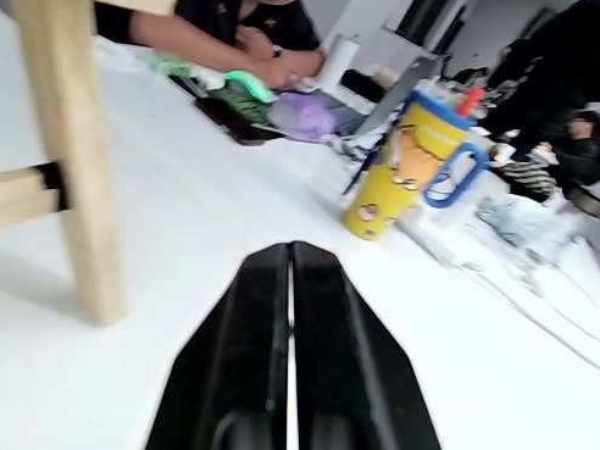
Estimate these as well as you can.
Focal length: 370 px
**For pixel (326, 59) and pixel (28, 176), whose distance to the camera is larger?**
pixel (326, 59)

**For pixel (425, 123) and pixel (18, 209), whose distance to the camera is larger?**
pixel (425, 123)

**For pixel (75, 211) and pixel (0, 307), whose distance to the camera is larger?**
pixel (0, 307)

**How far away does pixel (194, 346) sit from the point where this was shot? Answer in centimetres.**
6.4 cm

